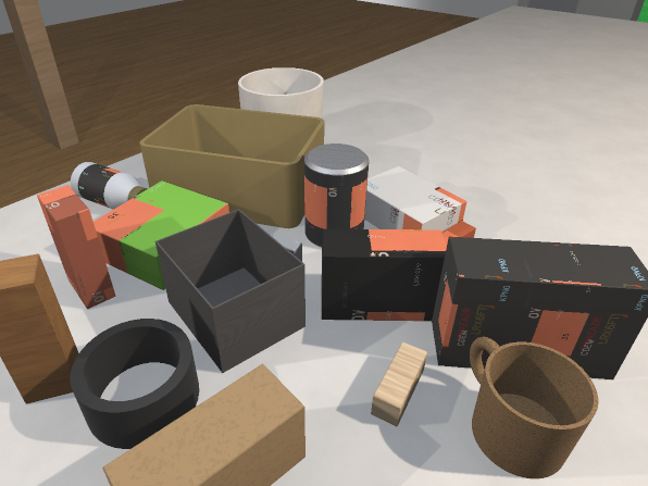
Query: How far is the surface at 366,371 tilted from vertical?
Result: Approx. 90°.
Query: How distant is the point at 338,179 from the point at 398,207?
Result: Approx. 9.7 cm.
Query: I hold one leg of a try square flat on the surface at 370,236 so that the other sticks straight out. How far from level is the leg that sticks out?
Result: Approx. 90°.
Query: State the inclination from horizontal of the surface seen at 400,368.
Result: Approx. 0°.
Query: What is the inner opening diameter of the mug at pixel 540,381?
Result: Approx. 7.0 cm.
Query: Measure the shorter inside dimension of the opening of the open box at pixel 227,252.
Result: Approx. 9.2 cm.
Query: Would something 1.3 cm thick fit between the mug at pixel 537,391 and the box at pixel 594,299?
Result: No.
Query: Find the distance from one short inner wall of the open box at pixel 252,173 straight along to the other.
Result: Approx. 20.5 cm.
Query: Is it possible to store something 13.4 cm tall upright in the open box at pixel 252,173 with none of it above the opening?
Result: No.
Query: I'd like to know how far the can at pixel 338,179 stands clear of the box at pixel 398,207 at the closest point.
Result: Approx. 1.5 cm.
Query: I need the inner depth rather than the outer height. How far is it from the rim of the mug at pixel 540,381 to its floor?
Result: Approx. 5.9 cm.
